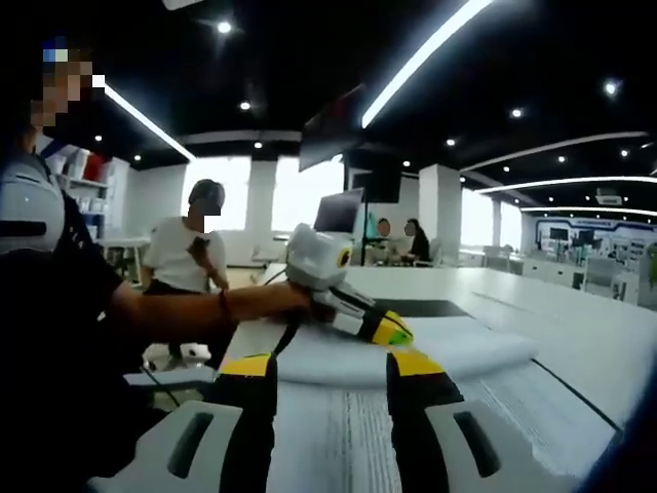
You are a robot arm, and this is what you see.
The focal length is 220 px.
The distance separating the lifted page at (431, 349) and the spot at pixel (406, 376) is roughly 0.6 feet.
The distance from the camera to the spot at pixel (294, 392) comes out to 0.5 feet.
Between the spot at pixel (438, 102) and the lifted page at (431, 349), the more distant from the lens is the spot at pixel (438, 102).
